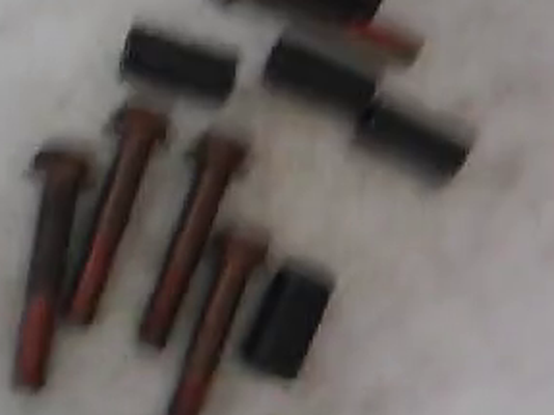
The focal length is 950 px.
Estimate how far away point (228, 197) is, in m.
0.275
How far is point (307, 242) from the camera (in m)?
0.279
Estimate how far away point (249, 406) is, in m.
0.268
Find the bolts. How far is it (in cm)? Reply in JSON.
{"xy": [193, 234], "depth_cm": 26.3}
